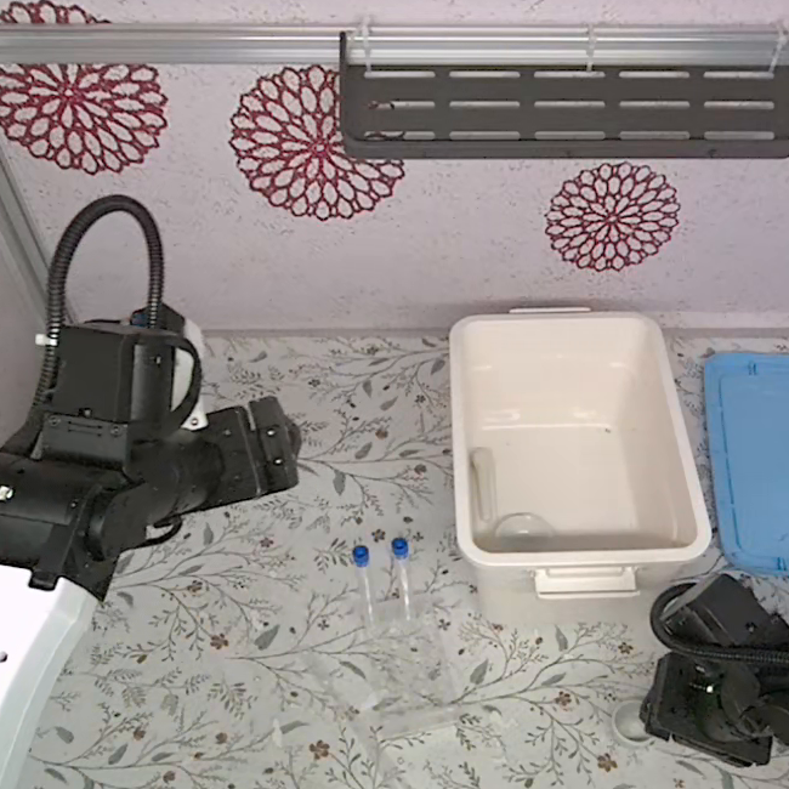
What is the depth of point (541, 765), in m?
0.871
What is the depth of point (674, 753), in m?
0.880
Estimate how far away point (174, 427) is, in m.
0.632
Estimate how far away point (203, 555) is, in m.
1.024
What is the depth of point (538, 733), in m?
0.892
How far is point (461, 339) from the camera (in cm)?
101.3
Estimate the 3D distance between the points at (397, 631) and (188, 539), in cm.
27.2
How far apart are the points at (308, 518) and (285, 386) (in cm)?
22.0
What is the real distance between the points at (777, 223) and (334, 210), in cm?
56.5
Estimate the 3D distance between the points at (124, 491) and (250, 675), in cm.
49.4
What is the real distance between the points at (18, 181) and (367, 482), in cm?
55.3
